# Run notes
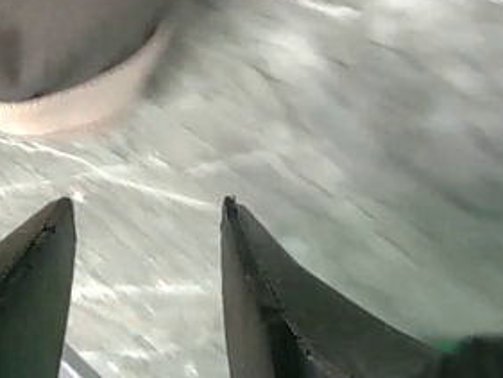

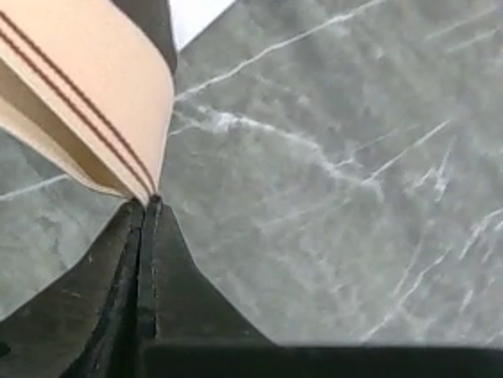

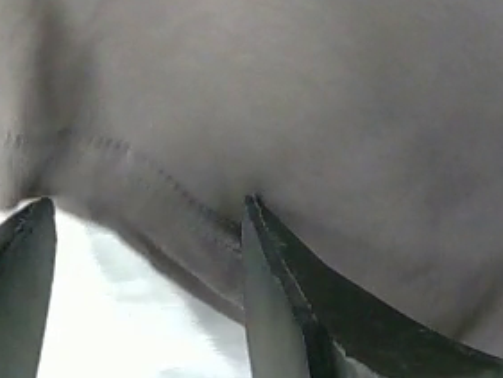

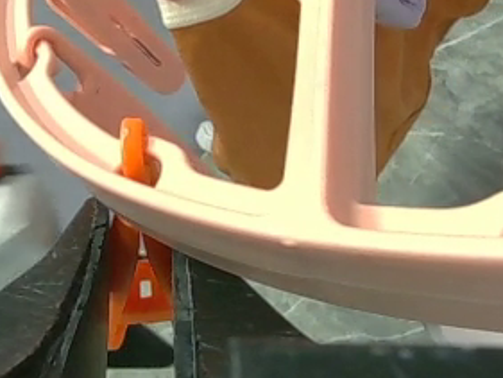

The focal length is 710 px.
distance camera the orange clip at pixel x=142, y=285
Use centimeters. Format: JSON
{"answer_cm": 14.1}
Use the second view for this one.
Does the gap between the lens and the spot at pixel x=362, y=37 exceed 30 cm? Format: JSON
{"answer": true}
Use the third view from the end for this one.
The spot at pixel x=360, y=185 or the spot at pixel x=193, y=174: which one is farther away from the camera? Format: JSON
{"answer": "spot at pixel x=360, y=185"}
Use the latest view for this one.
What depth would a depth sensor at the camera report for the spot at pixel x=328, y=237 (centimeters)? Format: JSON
{"answer_cm": 9.0}
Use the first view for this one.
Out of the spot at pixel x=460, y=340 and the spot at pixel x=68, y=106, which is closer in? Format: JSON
{"answer": "spot at pixel x=68, y=106"}
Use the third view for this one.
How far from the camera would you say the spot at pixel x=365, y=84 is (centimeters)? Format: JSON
{"answer_cm": 12.8}
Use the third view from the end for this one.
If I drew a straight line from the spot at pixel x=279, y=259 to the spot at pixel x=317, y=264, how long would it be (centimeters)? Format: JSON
{"answer_cm": 3.3}
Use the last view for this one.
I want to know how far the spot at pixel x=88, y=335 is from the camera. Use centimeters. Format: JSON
{"answer_cm": 9.5}
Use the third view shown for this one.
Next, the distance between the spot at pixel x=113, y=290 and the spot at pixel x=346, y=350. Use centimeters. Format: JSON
{"answer_cm": 11.3}
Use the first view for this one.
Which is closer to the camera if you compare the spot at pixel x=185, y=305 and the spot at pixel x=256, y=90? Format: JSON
{"answer": "spot at pixel x=256, y=90"}
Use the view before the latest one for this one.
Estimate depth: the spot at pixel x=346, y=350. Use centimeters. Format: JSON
{"answer_cm": 7.6}
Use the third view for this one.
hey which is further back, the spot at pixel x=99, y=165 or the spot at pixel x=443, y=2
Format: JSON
{"answer": "spot at pixel x=99, y=165"}
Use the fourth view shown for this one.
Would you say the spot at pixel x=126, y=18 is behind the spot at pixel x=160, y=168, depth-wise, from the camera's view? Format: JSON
{"answer": true}
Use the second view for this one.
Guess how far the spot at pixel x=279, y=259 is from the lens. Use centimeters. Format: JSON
{"answer_cm": 49.1}
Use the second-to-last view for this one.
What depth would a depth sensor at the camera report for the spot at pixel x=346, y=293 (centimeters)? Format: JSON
{"answer_cm": 9.8}
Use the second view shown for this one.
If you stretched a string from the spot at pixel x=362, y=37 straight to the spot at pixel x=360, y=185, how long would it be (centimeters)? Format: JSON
{"answer_cm": 10.8}
